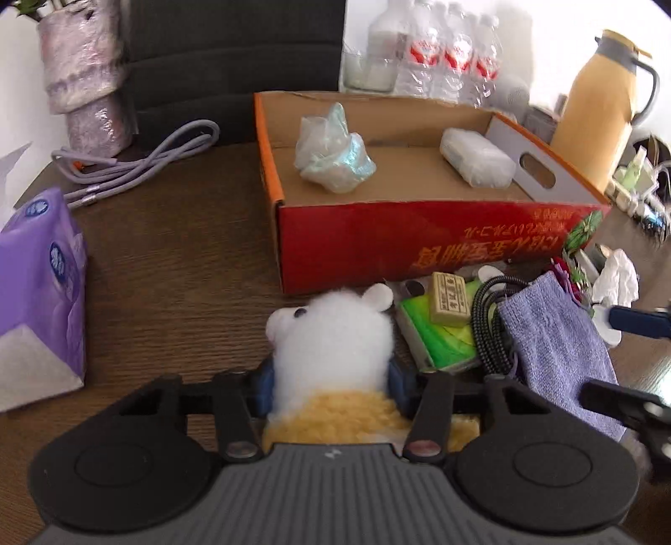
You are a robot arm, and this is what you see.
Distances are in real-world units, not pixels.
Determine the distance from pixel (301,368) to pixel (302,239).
Roughly 70 mm.
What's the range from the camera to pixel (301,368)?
114 mm, roughly.
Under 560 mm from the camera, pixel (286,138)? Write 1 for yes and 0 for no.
1
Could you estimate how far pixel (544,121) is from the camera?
Estimated at 472 mm.
